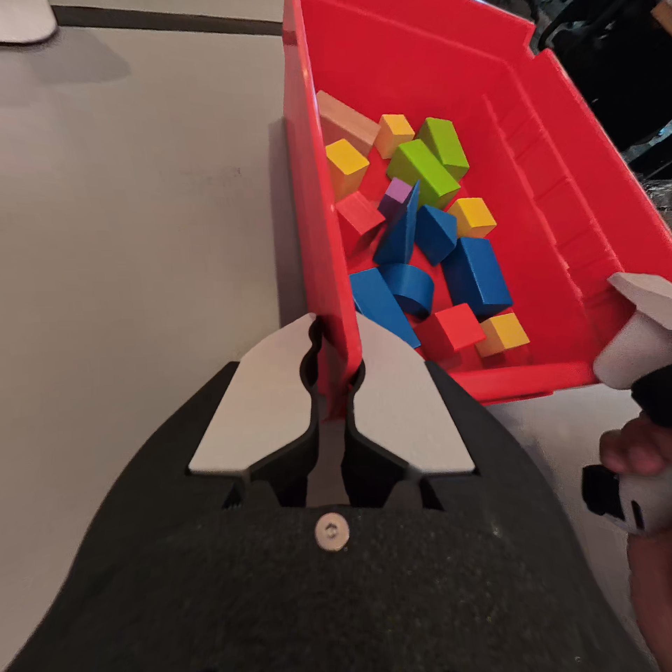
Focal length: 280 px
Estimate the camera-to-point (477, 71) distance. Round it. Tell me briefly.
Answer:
Measured from the camera, point (477, 71) is 10 inches away.
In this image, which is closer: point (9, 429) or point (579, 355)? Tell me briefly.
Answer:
Between point (9, 429) and point (579, 355), the one that comes first in depth is point (9, 429).
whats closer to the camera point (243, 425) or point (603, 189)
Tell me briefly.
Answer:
For point (243, 425) versus point (603, 189), closer to the camera is point (243, 425).
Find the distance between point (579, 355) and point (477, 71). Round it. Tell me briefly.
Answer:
The distance separating point (579, 355) and point (477, 71) is roughly 10 inches.
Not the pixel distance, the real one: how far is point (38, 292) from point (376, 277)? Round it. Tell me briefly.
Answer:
The estimated distance from point (376, 277) to point (38, 292) is 8 inches.
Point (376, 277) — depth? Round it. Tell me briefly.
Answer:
Along the camera's viewing axis, point (376, 277) is 7 inches out.
